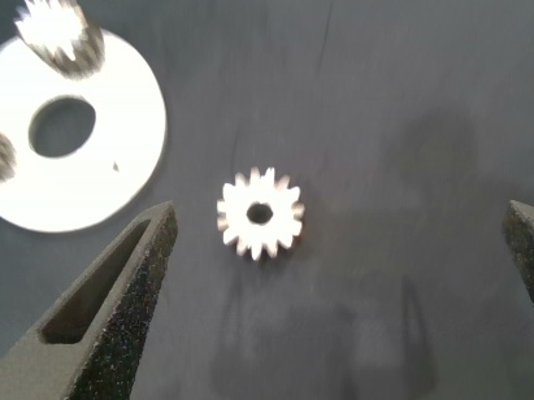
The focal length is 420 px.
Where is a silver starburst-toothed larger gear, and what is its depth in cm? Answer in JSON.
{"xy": [259, 207], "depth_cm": 24.8}
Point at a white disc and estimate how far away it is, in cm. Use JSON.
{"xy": [65, 192], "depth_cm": 27.2}
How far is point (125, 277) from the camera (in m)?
0.09
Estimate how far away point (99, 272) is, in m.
0.10
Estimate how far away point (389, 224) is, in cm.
26.5
